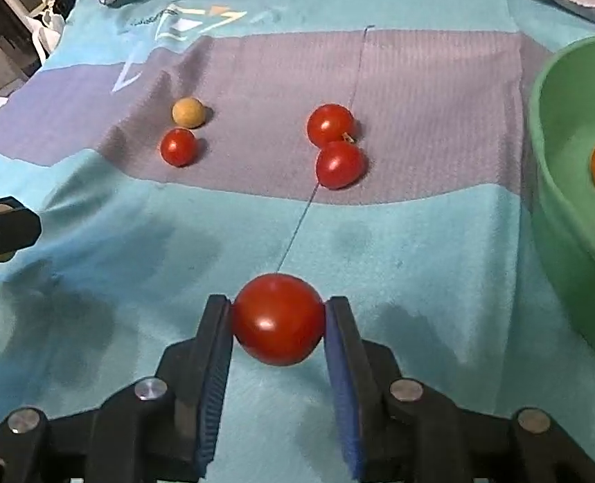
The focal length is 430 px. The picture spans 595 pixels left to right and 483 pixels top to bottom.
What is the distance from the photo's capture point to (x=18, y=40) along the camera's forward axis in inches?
42.95

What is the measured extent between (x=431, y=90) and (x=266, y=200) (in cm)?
13.8

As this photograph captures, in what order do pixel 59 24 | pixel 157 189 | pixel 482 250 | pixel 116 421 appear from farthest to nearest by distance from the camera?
pixel 59 24 > pixel 157 189 > pixel 482 250 > pixel 116 421

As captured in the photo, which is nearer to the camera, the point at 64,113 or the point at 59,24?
the point at 64,113

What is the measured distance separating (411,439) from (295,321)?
51 mm

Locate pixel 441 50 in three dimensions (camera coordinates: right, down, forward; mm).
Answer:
(110, -141, 284)

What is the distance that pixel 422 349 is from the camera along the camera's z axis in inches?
6.53

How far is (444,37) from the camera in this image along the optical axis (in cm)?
28.5

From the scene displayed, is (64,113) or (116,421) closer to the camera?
(116,421)

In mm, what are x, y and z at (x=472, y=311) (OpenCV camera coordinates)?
(72, 30, 165)

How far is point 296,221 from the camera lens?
25.0cm

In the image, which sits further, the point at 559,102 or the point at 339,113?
the point at 339,113

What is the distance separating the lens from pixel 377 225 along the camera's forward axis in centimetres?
22.9

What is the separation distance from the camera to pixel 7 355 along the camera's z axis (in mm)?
216

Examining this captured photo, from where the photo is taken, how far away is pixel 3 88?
1606mm

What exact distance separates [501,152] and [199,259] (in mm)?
181

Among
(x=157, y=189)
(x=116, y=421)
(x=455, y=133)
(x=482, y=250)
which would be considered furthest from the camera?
(x=157, y=189)

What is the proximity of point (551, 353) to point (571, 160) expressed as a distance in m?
0.12

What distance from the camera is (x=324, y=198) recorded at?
0.26 m

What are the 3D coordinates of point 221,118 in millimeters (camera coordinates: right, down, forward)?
(-61, -98, 329)

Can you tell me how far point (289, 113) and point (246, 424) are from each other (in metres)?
0.23

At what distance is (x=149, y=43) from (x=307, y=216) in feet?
1.13

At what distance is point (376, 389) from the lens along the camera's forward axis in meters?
0.08
